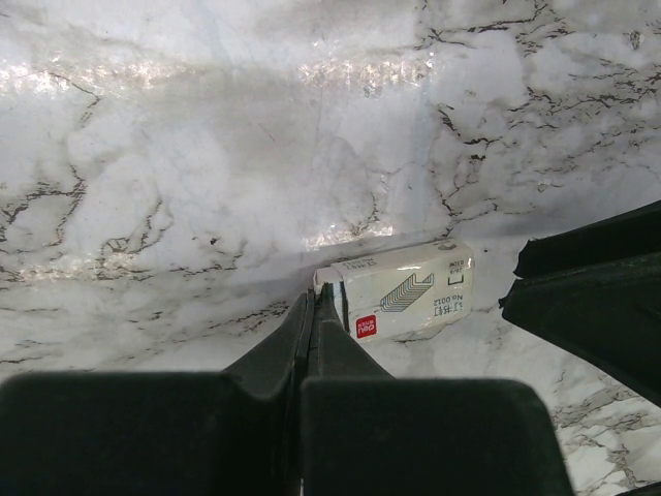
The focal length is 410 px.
the point at (56, 341) depth estimate (m)	0.14
depth order the point at (480, 253) vs the point at (382, 133) - farther	point at (480, 253)
the point at (366, 41) z distance from camera (m)	0.14
distance between the point at (480, 253) and the point at (382, 133) (m)	0.07
depth to the point at (192, 197) (m)	0.14
camera-to-point at (394, 36) distance (m)	0.14
the point at (259, 281) depth value (m)	0.16
Distance (the point at (366, 41), the point at (394, 36)) (m)	0.01
